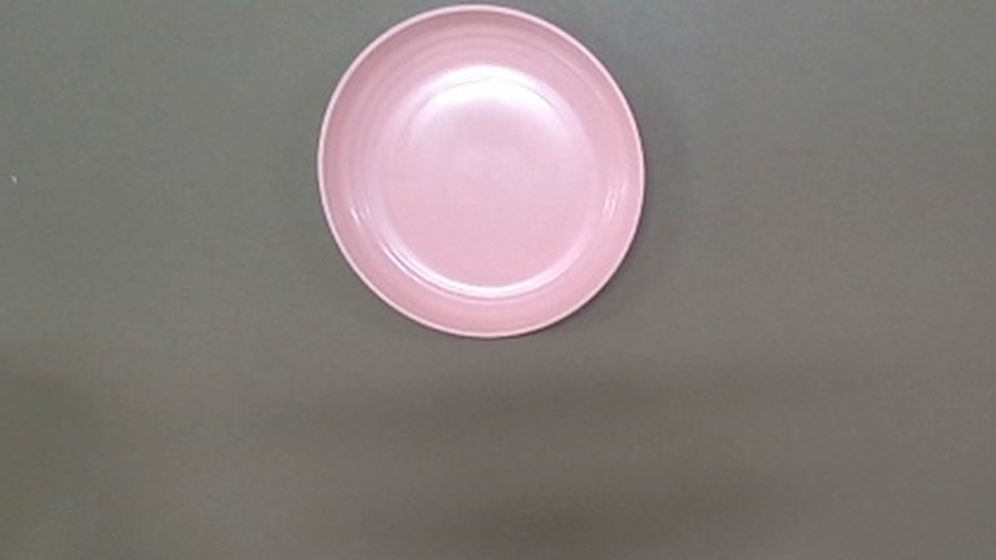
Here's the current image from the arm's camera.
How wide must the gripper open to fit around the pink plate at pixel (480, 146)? About 19.6 centimeters
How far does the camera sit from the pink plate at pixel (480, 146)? About 57.8 centimeters
